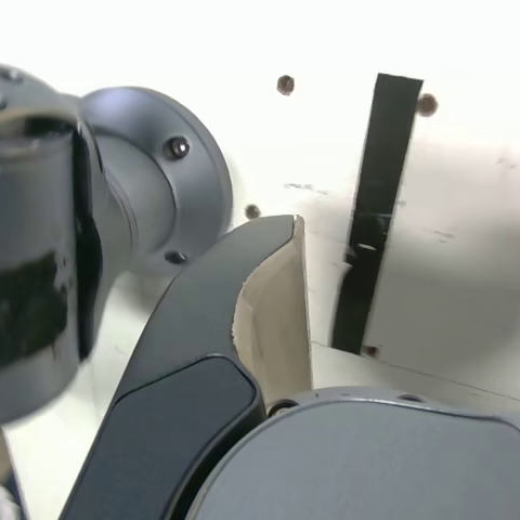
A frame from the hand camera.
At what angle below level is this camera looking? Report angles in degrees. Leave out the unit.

58

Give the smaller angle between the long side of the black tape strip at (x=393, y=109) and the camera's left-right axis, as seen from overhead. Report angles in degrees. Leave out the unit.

86

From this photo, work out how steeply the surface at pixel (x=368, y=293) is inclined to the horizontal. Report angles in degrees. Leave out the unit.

0

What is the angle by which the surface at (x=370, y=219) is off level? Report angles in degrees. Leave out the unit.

0

